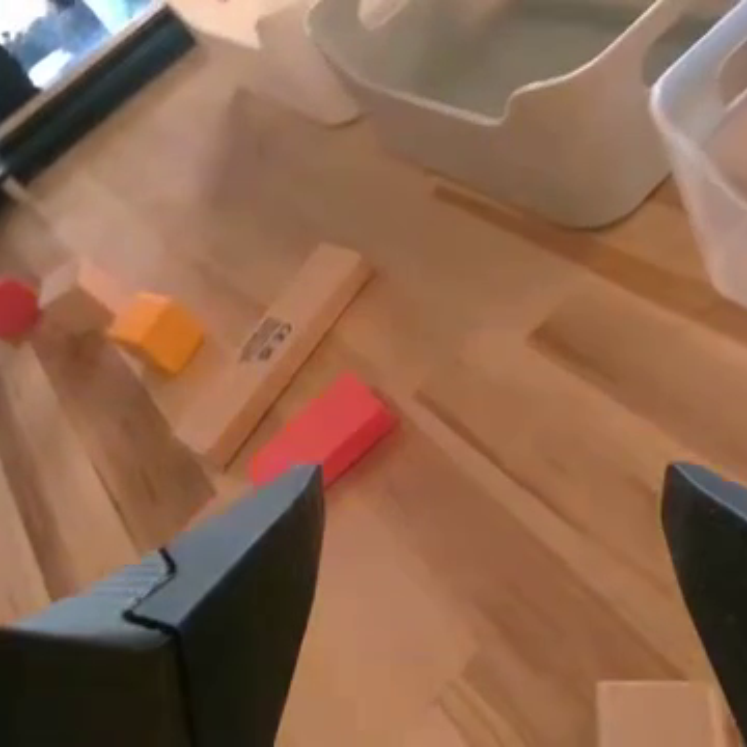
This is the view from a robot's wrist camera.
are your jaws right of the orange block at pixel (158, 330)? yes
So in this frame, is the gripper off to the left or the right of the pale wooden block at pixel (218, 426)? right
